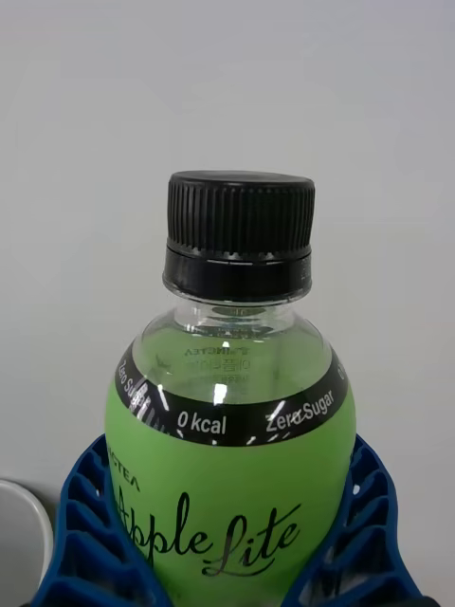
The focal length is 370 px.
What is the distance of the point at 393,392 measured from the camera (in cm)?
22.6

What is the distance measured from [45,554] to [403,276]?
30.8cm

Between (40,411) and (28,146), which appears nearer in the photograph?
(28,146)

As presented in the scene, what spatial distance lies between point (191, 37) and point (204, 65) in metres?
0.016

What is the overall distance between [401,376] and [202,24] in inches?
9.03

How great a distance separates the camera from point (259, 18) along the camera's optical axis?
0.647ft

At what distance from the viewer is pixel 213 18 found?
0.198m

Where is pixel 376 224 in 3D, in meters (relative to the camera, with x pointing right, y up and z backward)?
(0.085, 0.045, -0.206)

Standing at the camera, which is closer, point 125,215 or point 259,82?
point 259,82

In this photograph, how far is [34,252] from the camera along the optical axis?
245 millimetres

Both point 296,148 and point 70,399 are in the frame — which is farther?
point 70,399

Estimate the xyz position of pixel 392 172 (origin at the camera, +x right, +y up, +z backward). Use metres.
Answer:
(0.092, 0.073, -0.201)

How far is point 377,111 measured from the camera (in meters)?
0.198

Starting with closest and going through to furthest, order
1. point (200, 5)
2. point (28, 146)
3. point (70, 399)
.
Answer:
point (200, 5), point (28, 146), point (70, 399)

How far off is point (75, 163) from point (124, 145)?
3.4 cm

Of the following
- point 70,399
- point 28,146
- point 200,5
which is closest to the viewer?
point 200,5

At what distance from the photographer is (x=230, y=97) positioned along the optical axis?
20.4 cm

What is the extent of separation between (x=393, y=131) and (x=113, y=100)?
157 millimetres

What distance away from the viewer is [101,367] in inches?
10.24

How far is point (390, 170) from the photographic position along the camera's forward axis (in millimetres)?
201

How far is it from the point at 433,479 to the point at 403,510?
31 mm

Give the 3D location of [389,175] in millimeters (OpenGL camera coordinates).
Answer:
(90, 71, -201)

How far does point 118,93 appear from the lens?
0.691 ft
